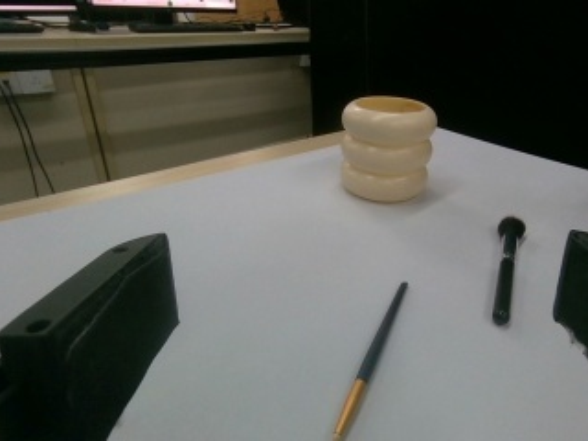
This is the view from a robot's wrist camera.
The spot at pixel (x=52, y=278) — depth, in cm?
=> 32.3
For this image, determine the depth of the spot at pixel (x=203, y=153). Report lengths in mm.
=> 1716
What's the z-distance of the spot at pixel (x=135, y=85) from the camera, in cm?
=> 146.5
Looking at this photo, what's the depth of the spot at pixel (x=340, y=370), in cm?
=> 23.9
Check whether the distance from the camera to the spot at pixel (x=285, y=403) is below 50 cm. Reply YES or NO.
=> YES
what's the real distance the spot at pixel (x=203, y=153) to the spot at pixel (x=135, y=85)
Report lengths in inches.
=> 14.5
